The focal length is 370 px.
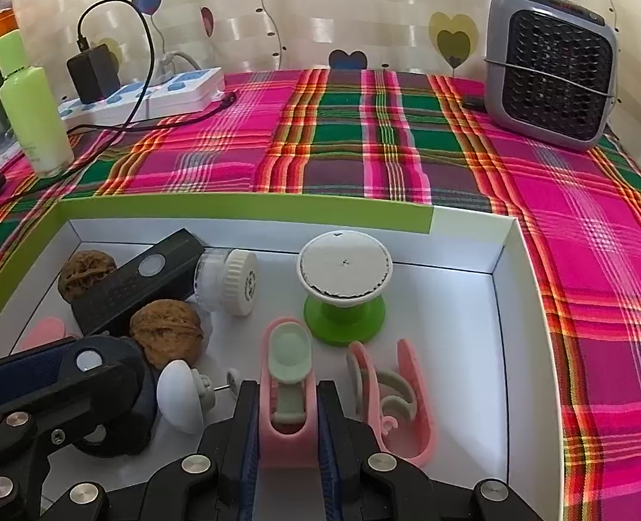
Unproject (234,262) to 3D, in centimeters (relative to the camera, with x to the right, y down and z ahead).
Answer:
(-3.3, 0.0, 13.8)

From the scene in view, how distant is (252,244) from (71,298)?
92 millimetres

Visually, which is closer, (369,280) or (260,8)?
(369,280)

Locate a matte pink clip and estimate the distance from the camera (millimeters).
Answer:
(286,419), 102 millimeters

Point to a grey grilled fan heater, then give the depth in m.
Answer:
[553,78], 0.226 m

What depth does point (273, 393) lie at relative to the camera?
0.107 meters

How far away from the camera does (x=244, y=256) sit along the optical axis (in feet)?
0.463

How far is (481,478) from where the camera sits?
0.101m

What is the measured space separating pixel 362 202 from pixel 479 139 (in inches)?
6.95

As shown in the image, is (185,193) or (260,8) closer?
(185,193)

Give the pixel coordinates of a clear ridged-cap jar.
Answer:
(226, 282)

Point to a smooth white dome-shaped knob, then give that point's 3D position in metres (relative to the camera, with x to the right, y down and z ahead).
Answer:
[179, 392], at (-0.045, 0.041, 0.105)

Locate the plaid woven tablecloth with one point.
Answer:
(614, 317)

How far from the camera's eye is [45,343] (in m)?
0.117

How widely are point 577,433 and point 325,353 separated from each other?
11.0 centimetres

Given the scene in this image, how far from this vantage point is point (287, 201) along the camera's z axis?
155mm

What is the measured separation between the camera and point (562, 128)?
246 mm

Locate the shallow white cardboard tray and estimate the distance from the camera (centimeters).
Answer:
[501,317], 14.3 centimeters

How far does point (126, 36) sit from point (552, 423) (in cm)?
60.4

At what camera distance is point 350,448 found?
8.0 cm

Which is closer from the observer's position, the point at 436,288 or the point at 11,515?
the point at 11,515

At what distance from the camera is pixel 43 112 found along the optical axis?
0.794 feet

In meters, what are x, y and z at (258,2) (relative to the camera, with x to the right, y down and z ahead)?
(-0.066, -0.320, 0.367)
